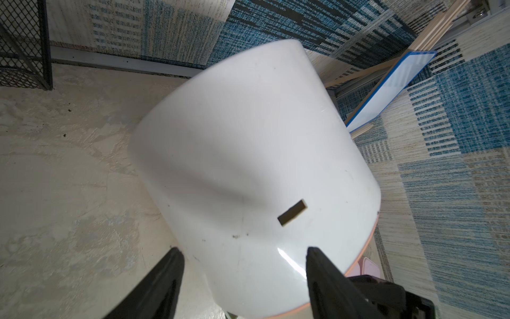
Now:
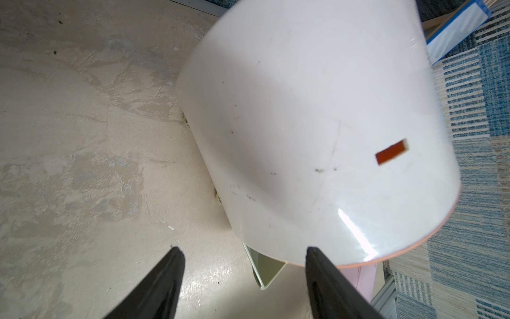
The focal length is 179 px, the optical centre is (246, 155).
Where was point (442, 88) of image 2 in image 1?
[411, 112]
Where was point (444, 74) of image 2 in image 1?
[410, 100]
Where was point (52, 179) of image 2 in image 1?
[59, 244]
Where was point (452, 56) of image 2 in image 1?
[414, 85]
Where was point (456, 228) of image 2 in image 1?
[451, 244]
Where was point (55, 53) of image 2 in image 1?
[64, 135]
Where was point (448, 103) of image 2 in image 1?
[419, 125]
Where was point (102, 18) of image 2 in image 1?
[103, 100]
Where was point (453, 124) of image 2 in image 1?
[427, 144]
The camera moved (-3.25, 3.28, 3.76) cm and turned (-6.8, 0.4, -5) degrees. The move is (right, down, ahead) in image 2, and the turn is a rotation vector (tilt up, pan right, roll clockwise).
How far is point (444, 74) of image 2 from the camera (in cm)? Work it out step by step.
In image 1: (410, 100)
Lens distortion: small, but non-square pixels can throw off triangulation
Depth ≈ 49.5 cm
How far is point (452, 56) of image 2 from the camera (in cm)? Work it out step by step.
In image 1: (414, 85)
Lens distortion: small, but non-square pixels can throw off triangulation
Depth ≈ 48.0 cm
